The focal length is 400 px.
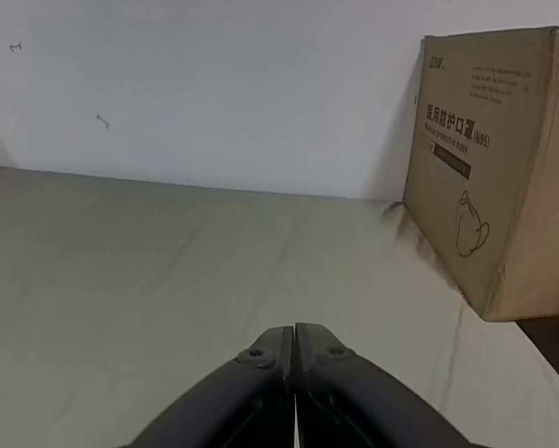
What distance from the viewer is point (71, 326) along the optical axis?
1.752ft

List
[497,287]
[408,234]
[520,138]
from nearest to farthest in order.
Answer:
1. [520,138]
2. [497,287]
3. [408,234]

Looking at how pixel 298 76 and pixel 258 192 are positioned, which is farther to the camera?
pixel 258 192

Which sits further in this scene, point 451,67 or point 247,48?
point 247,48

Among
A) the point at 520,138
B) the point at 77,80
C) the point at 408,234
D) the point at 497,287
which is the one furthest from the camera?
the point at 77,80

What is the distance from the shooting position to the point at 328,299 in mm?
680

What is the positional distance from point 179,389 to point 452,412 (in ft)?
1.12

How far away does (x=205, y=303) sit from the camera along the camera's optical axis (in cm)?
64.0

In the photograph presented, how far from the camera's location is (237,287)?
0.69 m

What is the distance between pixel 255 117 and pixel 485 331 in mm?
792

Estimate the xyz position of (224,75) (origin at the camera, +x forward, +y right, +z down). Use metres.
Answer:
(1.029, -0.157, -0.403)

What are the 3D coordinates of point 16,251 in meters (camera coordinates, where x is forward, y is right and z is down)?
(0.687, -0.524, 0.074)

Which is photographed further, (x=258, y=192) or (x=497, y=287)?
(x=258, y=192)

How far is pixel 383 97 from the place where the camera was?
1.03 metres

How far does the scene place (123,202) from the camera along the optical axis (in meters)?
0.98

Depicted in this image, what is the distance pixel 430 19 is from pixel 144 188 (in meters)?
0.94

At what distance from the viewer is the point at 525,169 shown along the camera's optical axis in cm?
53.4

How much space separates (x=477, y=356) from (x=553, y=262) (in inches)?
8.51

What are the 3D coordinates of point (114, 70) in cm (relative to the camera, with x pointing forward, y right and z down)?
(103.2, -48.8, -43.0)

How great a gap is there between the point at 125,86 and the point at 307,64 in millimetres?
532

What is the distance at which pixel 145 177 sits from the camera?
116.2 cm

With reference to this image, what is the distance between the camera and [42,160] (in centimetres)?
115.6

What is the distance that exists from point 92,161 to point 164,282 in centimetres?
67.4
